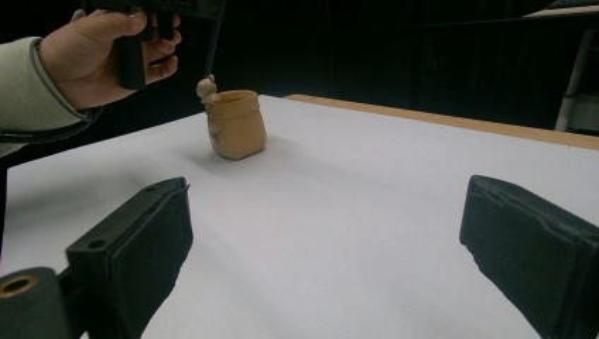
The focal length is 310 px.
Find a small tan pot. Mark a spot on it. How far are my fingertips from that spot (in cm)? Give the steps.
Where the fingertips would meet: at (323, 187), depth ≈ 11.2 cm
Small tan pot: at (236, 123), depth ≈ 38.9 cm
Ahead = object depth - fingertip depth = 38.9 - 11.2 = 27.7 cm
Right of the fingertips ≈ -8.8 cm
Down from the fingertips ≈ -6.4 cm
Straight-line distance = √(ahead² + right² + down²) = √(27.7² + (-8.8)² + (-6.4)²) = 29.8 cm
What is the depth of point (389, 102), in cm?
158.5
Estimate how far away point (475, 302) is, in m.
0.179
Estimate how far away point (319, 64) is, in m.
1.400
